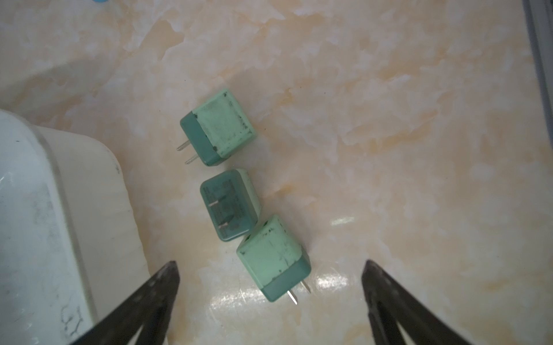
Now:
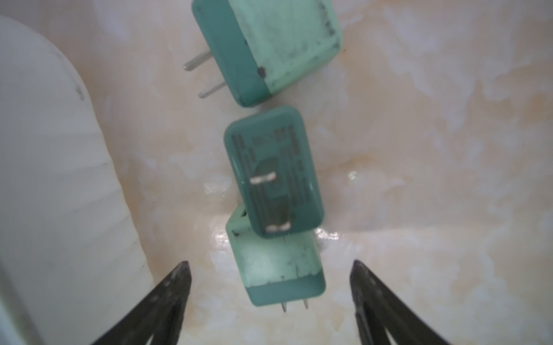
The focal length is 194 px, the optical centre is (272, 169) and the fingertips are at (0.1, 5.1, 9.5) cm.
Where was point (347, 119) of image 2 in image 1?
[274, 165]
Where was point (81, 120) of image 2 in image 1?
[117, 185]
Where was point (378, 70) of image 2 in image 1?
[284, 137]
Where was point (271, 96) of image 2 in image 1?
[224, 159]
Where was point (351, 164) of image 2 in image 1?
[282, 191]
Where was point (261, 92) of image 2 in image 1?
[216, 158]
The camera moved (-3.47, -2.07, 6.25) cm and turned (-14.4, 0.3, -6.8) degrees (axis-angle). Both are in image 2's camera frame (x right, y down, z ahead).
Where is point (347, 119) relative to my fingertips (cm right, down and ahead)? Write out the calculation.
In image 1: (274, 165)
Lens distortion: small
With the camera's turn undone = (274, 165) rotated by (14.4, -0.3, 6.8) degrees = (276, 115)
Shift in x = 276 − 347 = -71 px
Pixels from centre = 276 − 272 = 4 px
Depth = (focal length × move right − pixels from centre × move ahead) / shift = (194 × (-3.47) − 4 × 6.25) / (-71) = (-673.18 − 25) / (-71) = -698.18 / (-71) = 9.8 cm
Right of the camera ≈ 3.8 cm
Down from the camera ≈ -2.3 cm
From the fingertips = (right, down, depth) − fingertips = (3.8, -2.3, 9.8) − (0.1, 5.1, 9.5) = (3.7, -7.4, 0.3) cm
Would closing now pinch that exact spot? no
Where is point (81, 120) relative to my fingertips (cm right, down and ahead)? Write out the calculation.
In image 1: (117, 185)
Lens distortion: small
With the camera's turn undone = (117, 185) rotated by (14.4, -0.3, 6.8) degrees = (114, 117)
Shift in x = 114 − 81 = 33 px
Pixels from centre = 114 − 272 = -158 px
Depth = (focal length × move right − pixels from centre × move ahead) / shift = (194 × (-3.47) − (-158) × 6.25) / 33 = (-673.18 − (-987.5)) / 33 = 314.32 / 33 = 9.5 cm
Right of the camera ≈ -9.4 cm
Down from the camera ≈ -2.2 cm
From the fingertips = (right, down, depth) − fingertips = (-9.4, -2.2, 9.5) − (0.1, 5.1, 9.5) = (-9.5, -7.3, 0.0) cm
Would closing now pinch that exact spot? no
